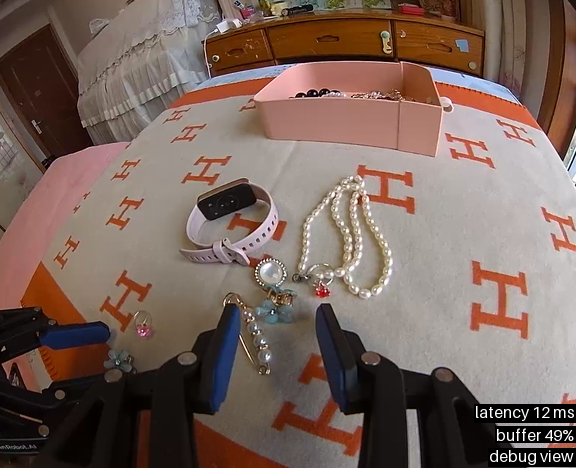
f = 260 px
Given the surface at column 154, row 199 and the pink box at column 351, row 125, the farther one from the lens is the surface at column 154, row 199.
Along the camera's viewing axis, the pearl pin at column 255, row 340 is 13 cm out.
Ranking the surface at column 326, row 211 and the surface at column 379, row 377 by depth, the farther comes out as the surface at column 326, row 211.
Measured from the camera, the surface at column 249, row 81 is 41 cm away.
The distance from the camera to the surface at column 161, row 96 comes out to 111 cm.
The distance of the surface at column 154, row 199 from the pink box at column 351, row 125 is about 21 cm.
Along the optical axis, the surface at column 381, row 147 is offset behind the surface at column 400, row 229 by 5 cm.
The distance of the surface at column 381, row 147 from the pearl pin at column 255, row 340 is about 19 cm.
